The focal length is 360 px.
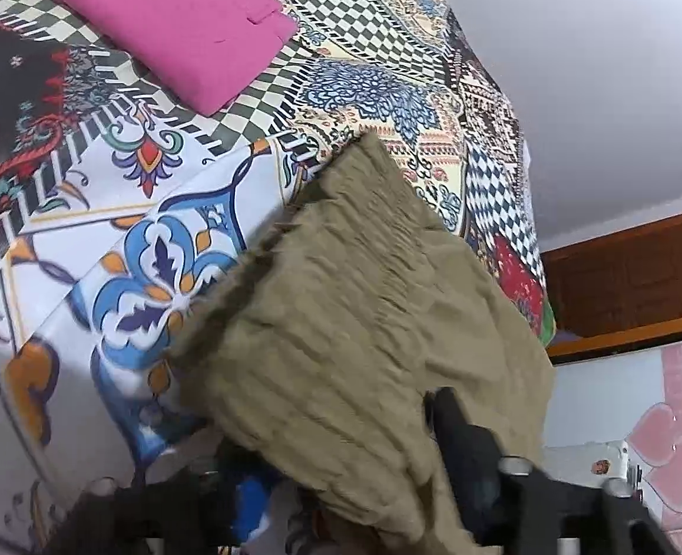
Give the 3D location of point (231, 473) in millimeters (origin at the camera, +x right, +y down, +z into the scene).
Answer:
(-28, 48, 78)

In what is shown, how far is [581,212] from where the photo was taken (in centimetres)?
188.7

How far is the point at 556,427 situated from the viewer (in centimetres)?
111.9

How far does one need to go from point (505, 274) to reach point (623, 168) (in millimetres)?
1892

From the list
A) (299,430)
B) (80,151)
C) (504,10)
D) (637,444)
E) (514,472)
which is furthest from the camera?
(504,10)

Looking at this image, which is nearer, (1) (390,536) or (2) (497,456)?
(2) (497,456)

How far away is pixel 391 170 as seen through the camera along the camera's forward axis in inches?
7.92

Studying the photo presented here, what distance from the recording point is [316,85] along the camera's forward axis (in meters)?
0.25

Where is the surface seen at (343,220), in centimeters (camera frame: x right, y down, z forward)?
(0.1, -2.4, 15.3)

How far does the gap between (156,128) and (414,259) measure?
14.7 cm

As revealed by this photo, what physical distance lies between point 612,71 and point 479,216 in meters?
1.54

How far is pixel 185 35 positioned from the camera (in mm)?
169

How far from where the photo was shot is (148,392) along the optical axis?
101 mm

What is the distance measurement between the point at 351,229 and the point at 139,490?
124 millimetres

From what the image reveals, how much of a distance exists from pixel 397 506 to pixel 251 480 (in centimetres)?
5.0

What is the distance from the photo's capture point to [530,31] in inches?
41.82

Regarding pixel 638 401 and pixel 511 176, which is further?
pixel 638 401

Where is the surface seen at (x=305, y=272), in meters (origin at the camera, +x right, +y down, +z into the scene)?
(-0.012, -0.002, 0.122)

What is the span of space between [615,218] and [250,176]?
97.34 inches

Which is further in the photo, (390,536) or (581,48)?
(581,48)

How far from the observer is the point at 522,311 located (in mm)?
377

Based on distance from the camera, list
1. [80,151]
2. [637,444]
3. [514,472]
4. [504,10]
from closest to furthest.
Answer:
[514,472] → [80,151] → [637,444] → [504,10]

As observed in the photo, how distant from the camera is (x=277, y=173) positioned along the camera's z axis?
0.565 feet
